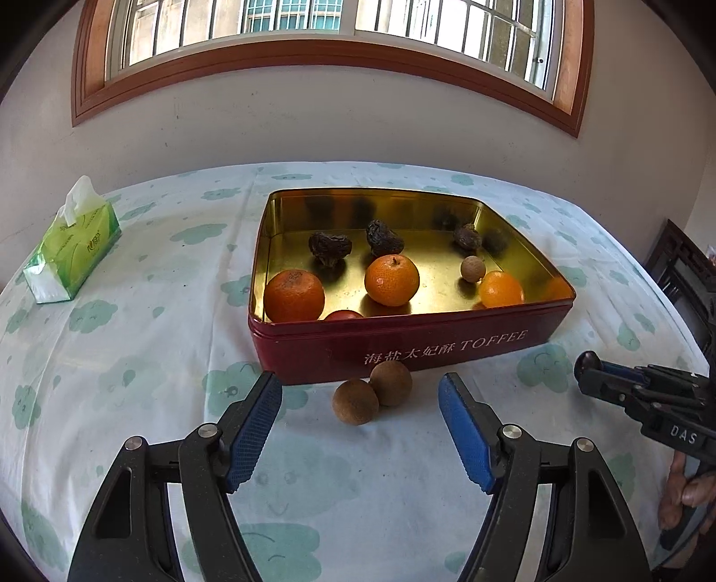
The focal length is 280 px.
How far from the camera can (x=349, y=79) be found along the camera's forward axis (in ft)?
1.538

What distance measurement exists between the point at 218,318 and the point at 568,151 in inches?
42.46

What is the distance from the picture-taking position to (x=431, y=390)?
0.161 metres

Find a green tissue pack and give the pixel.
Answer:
[72,251]

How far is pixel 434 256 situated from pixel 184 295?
0.793 ft

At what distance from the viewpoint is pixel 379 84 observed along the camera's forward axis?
1.594ft

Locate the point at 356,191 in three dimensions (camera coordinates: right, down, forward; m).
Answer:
(-0.003, -0.113, 0.261)

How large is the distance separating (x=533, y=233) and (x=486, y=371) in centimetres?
31.9

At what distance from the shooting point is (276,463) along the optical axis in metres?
0.120

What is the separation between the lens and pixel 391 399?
0.141m

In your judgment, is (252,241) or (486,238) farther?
(486,238)

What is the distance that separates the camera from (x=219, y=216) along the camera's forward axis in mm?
302

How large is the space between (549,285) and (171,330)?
12.36 inches

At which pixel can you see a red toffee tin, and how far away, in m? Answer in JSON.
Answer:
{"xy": [403, 345], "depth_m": 0.148}

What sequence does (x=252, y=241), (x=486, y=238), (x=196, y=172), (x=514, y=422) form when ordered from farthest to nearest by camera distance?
(x=196, y=172) → (x=486, y=238) → (x=252, y=241) → (x=514, y=422)

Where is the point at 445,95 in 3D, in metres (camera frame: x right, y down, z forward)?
(0.214, -0.517, 0.517)

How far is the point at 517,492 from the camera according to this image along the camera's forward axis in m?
0.047

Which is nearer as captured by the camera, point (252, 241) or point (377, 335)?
point (377, 335)

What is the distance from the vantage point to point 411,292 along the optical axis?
20.2cm
